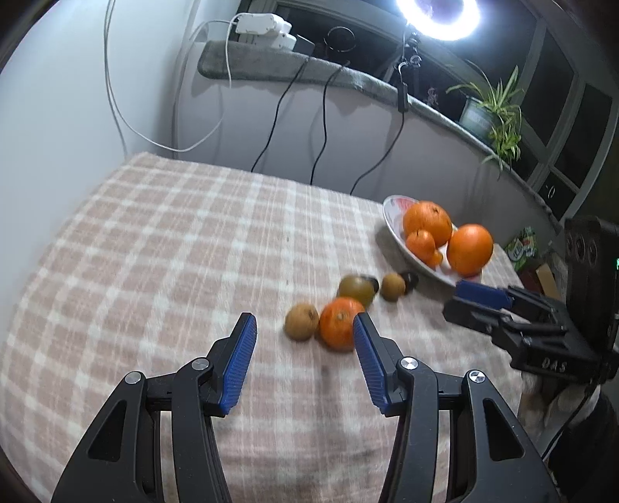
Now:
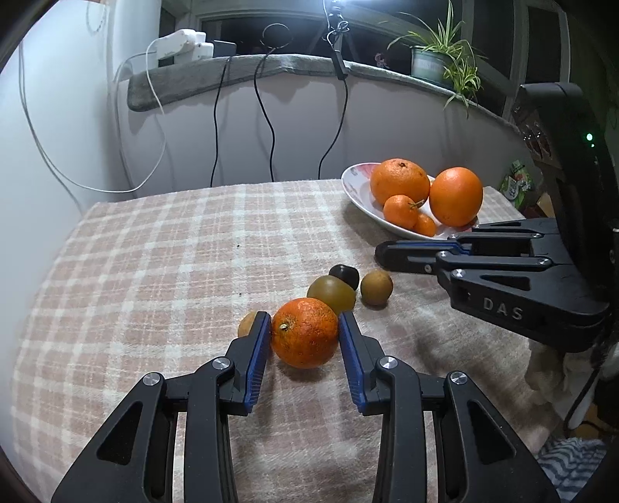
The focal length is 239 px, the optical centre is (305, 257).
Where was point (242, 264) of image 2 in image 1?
[290, 256]
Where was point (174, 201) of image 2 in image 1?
[228, 177]
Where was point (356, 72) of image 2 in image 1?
[414, 109]
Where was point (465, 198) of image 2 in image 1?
[477, 253]
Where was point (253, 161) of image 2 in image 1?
[298, 160]
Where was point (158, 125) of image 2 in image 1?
[221, 97]
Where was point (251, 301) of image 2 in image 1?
[296, 291]
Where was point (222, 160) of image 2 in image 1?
[270, 150]
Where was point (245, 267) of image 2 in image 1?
[293, 260]
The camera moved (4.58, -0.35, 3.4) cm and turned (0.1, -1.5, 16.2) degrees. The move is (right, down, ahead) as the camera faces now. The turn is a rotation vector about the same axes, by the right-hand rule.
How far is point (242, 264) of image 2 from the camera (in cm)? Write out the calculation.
In image 1: (290, 256)
Lens distortion: small
Without the rotation = (290, 256) rotated by (-0.1, 1.5, -16.2) degrees = (297, 260)
Parallax in x = 297 - 242 = 55 px
Pixels from centre = 297 - 305 = -8 px
Depth = (focal length * move right - pixels from centre * move ahead) / parallax = (239 * 4.58 - (-8) * 3.4) / 55 = (1094.62 - (-27.2)) / 55 = 1121.82 / 55 = 20.4 cm
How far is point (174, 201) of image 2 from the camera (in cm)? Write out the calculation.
In image 1: (228, 177)
Lens distortion: too large to triangulate
Estimated depth: about 26.7 cm
